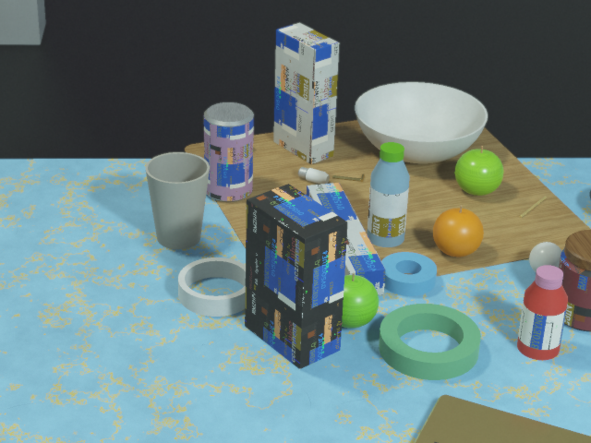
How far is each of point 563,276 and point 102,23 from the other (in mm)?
2781

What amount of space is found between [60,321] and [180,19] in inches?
105.80

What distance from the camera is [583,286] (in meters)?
1.536

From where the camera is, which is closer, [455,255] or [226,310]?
[226,310]

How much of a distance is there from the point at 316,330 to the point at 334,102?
1.599 ft

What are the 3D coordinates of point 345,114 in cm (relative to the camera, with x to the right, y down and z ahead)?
(13.7, -29.0, 361.4)

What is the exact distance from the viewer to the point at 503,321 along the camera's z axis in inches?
62.38

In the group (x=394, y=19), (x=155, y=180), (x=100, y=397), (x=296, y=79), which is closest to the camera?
(x=100, y=397)

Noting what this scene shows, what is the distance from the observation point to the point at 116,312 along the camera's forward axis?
157.7 cm

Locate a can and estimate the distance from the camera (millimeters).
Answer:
[229, 151], 1755 millimeters

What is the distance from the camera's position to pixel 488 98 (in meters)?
3.728

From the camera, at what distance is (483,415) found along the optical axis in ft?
4.644

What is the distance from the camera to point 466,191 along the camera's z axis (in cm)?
182.3

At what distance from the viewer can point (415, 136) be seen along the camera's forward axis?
197.2 centimetres

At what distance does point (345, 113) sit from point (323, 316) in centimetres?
217.9

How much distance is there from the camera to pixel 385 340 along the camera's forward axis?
59.27 inches

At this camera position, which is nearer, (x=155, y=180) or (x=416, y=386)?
(x=416, y=386)

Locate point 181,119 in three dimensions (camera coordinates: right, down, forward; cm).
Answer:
(-30.5, -27.3, 356.1)
